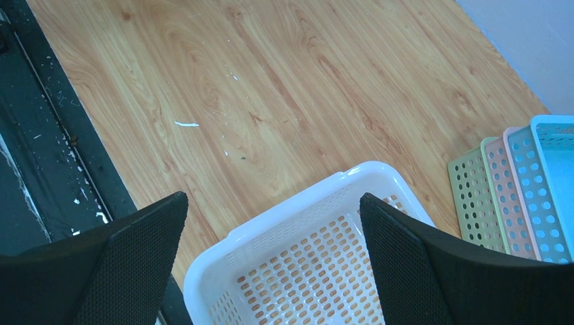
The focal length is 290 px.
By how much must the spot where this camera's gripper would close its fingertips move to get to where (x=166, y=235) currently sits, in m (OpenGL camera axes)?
(-0.044, -0.012, 0.026)

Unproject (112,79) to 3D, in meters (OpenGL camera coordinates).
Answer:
(-0.250, 0.118, -0.421)

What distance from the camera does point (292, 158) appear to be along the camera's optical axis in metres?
0.433

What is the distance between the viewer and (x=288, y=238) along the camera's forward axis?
37.6 centimetres

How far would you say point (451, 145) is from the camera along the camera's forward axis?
1.602ft

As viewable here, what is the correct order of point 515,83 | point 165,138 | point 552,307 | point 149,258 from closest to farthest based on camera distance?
point 552,307, point 149,258, point 165,138, point 515,83

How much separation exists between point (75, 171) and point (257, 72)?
29.2 centimetres

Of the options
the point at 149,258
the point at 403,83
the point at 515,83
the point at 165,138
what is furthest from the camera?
the point at 515,83

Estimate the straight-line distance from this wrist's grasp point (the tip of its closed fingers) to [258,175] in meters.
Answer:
0.269

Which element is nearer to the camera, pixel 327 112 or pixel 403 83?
pixel 327 112

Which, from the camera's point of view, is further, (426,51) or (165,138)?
(426,51)

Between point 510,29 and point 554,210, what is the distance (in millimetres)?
400

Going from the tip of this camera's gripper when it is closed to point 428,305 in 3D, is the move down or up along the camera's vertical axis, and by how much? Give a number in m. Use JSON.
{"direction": "down", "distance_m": 0.020}

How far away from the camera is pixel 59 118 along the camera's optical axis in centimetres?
39.7

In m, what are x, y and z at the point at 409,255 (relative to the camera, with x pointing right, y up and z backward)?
(0.039, -0.030, -0.091)

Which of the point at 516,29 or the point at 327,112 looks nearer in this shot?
the point at 327,112

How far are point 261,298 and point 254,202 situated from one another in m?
0.123

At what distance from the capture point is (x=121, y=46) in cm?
43.9

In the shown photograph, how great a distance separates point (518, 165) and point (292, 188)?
0.927 feet

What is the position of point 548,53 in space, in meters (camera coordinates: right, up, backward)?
(0.468, 0.190, -0.512)

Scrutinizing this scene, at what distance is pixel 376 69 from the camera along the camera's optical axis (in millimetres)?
508

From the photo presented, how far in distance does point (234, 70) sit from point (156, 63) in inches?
4.61

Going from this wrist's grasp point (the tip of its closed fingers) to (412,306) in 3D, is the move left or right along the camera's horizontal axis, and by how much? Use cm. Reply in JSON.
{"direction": "right", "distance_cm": 4.5}

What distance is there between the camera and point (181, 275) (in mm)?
363

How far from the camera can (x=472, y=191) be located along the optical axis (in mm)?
418

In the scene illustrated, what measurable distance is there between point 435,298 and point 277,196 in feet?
1.121

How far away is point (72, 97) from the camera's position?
0.408 m
